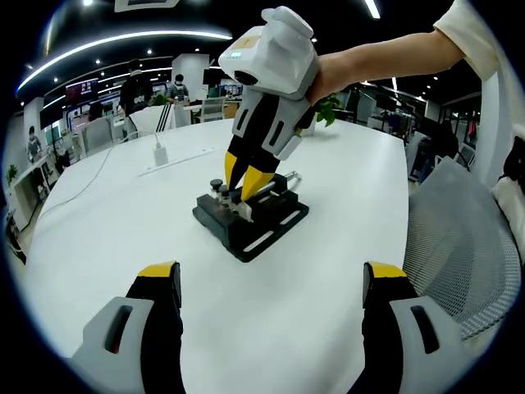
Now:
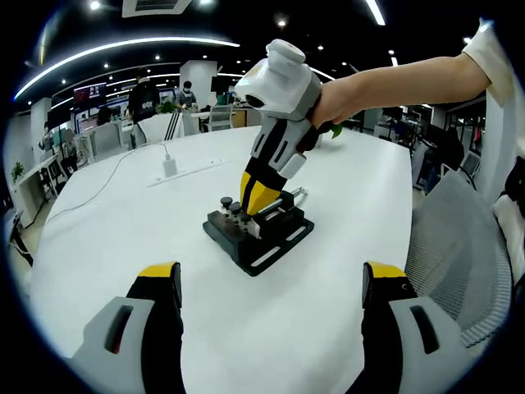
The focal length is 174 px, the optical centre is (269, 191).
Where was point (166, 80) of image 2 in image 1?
[158, 75]
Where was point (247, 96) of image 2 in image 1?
[237, 72]
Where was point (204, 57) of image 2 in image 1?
[196, 50]
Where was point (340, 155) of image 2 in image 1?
[334, 143]
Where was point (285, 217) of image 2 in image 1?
[279, 200]
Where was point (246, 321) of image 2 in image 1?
[239, 311]
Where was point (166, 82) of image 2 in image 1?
[158, 76]
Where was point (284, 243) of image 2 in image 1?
[278, 227]
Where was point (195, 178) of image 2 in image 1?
[186, 166]
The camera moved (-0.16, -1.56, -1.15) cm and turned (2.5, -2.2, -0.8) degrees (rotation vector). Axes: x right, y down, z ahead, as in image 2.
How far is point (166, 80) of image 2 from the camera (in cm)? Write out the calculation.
In image 1: (158, 75)
Lens distortion: too large to triangulate
Estimated depth ~ 435.2 cm
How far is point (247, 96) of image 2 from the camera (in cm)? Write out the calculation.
In image 1: (237, 72)
Lens distortion: too large to triangulate
Estimated depth ~ 16.3 cm
